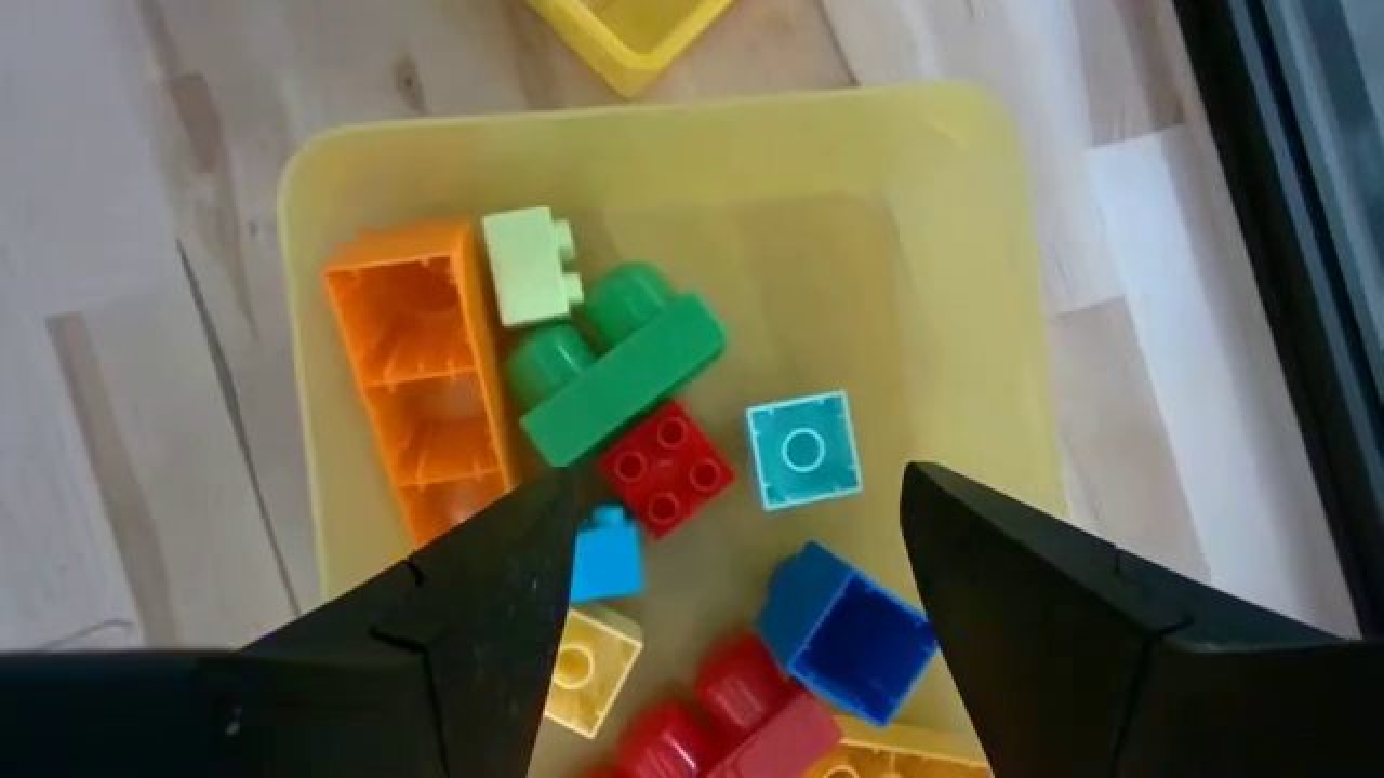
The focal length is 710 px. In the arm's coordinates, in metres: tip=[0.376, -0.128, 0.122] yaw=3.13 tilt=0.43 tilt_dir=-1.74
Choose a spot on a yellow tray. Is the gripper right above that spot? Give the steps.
Yellow tray: at (978, 130)
Where the gripper would land: (699, 473)
Offset right in the image ~ 0.075 m
Offset up in the image ~ 0.095 m
Image right, in the arm's axes = (cos(yaw), sin(yaw)) = (cos(3.13), sin(3.13)) = (-1.000, 0.012)
Image up, in the arm's axes = (-sin(yaw), cos(yaw)) = (-0.012, -1.000)
Move = offset right * image right + offset up * image up = 0.075 * (-1.000, 0.012) + 0.095 * (-0.012, -1.000) = (-0.076, -0.094) m
Goal = tip + move = (0.376, -0.128) + (-0.076, -0.094) = (0.300, -0.222) m
Length of the move = sqrt((-0.076)**2 + (-0.094)**2) = 0.121 m
Lined up (within 0.02 m)? 0.121 >= 0.02, so no
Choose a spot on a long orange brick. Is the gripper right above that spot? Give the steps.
Long orange brick: at (405, 370)
Where the gripper would land: (699, 473)
Offset right in the image ~ -0.079 m
Offset up in the image ~ 0.028 m
Image right, in the arm's axes = (cos(yaw), sin(yaw)) = (cos(3.13), sin(3.13)) = (-1.000, 0.012)
Image up, in the arm's axes = (-sin(yaw), cos(yaw)) = (-0.012, -1.000)
Move = offset right * image right + offset up * image up = -0.079 * (-1.000, 0.012) + 0.028 * (-0.012, -1.000) = (0.079, -0.029) m
Goal = tip + move = (0.376, -0.128) + (0.079, -0.029) = (0.455, -0.157) m
Length of the move = sqrt(0.079**2 + (-0.029)**2) = 0.084 m
Lined up (within 0.02 m)? 0.084 >= 0.02, so no
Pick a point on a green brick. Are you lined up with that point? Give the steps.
Green brick: at (621, 372)
Where the gripper would land: (699, 473)
Offset right in the image ~ -0.023 m
Offset up in the image ~ 0.029 m
Image right, in the arm's axes = (cos(yaw), sin(yaw)) = (cos(3.13), sin(3.13)) = (-1.000, 0.012)
Image up, in the arm's axes = (-sin(yaw), cos(yaw)) = (-0.012, -1.000)
Move = offset right * image right + offset up * image up = -0.023 * (-1.000, 0.012) + 0.029 * (-0.012, -1.000) = (0.023, -0.029) m
Goal = tip + move = (0.376, -0.128) + (0.023, -0.029) = (0.399, -0.157) m
Length of the move = sqrt(0.023**2 + (-0.029)**2) = 0.037 m
Lined up (within 0.02 m)? 0.037 >= 0.02, so no
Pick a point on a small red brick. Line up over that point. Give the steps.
Small red brick: at (664, 463)
Where the gripper would land: (699, 473)
Offset right in the image ~ -0.011 m
Offset up in the image ~ 0.003 m
Image right, in the arm's axes = (cos(yaw), sin(yaw)) = (cos(3.13), sin(3.13)) = (-1.000, 0.012)
Image up, in the arm's axes = (-sin(yaw), cos(yaw)) = (-0.012, -1.000)
Move = offset right * image right + offset up * image up = -0.011 * (-1.000, 0.012) + 0.003 * (-0.012, -1.000) = (0.011, -0.003) m
Goal = tip + move = (0.376, -0.128) + (0.011, -0.003) = (0.387, -0.131) m
Length of the move = sqrt(0.011**2 + (-0.003)**2) = 0.011 m
Already lined up (within 0.02 m)? 0.011 < 0.02, so yes
